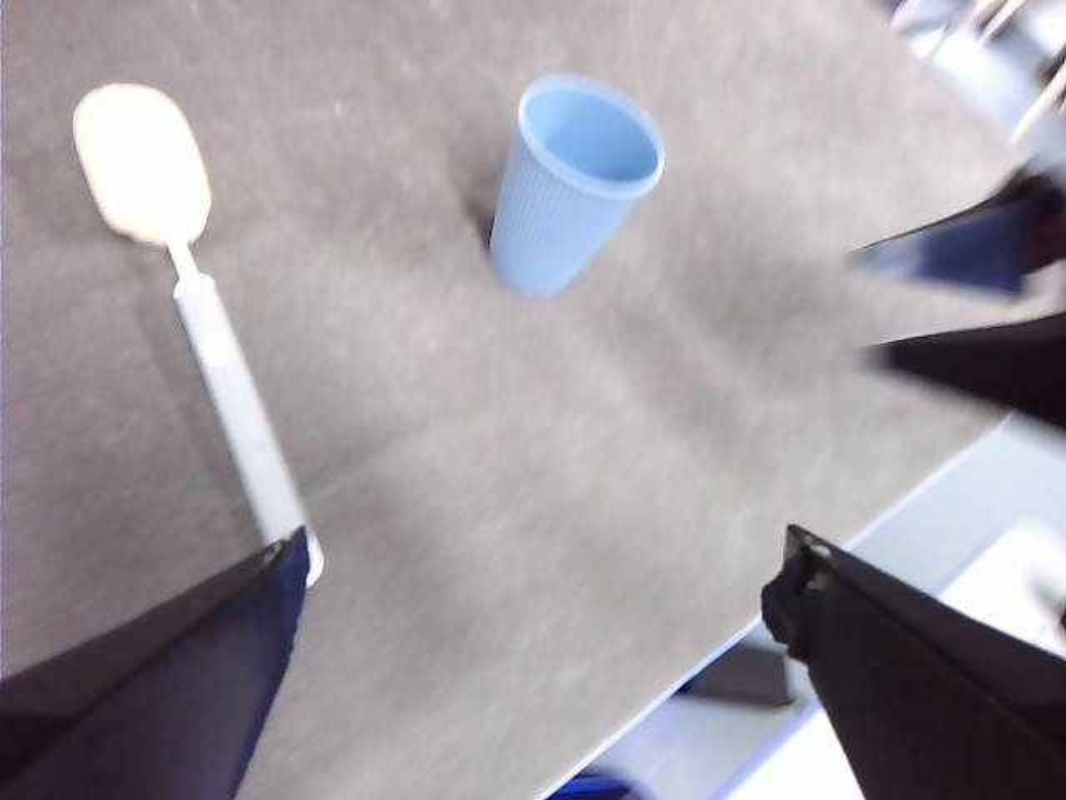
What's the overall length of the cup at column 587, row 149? around 4.8 in
